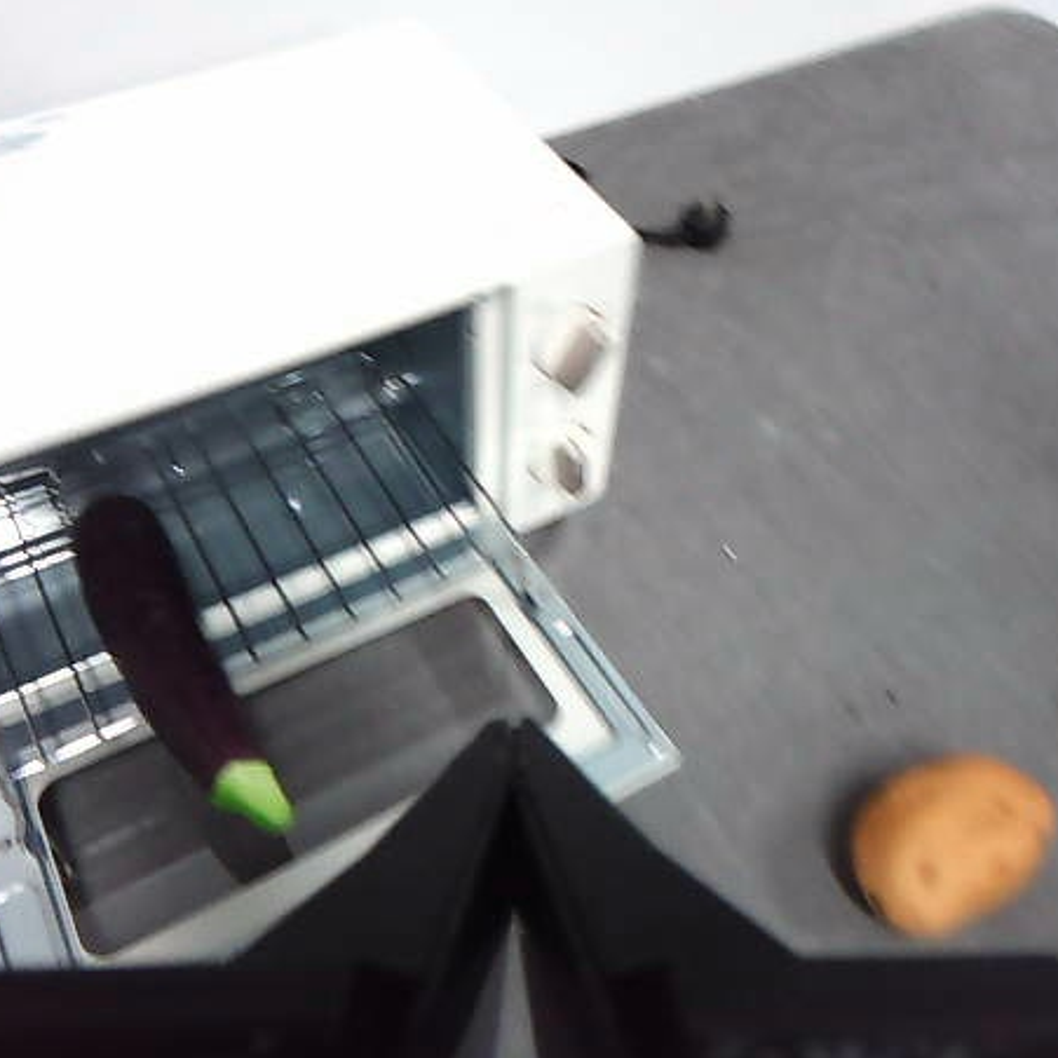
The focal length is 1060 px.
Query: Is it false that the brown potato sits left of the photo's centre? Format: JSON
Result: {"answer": "yes"}
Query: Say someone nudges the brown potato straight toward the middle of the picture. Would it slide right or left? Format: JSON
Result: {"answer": "left"}
